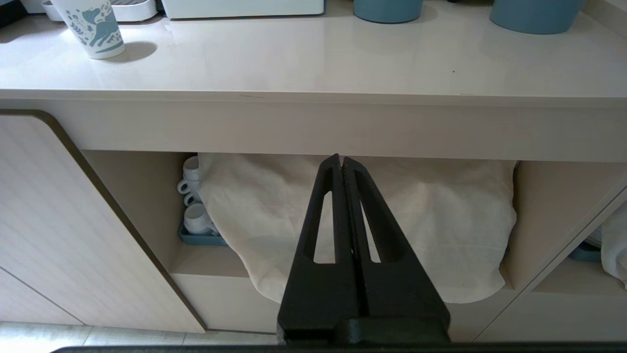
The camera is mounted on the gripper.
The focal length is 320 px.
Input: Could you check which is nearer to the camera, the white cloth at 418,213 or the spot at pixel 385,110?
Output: The spot at pixel 385,110
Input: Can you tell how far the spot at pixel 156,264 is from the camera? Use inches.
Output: Approx. 28.0 inches
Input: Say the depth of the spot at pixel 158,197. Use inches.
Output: Approx. 27.9 inches
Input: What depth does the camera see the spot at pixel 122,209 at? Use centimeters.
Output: Approx. 59.1 centimeters
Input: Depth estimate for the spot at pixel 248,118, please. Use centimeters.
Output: Approx. 41.5 centimeters
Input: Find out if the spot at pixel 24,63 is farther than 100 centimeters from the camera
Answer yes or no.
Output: No
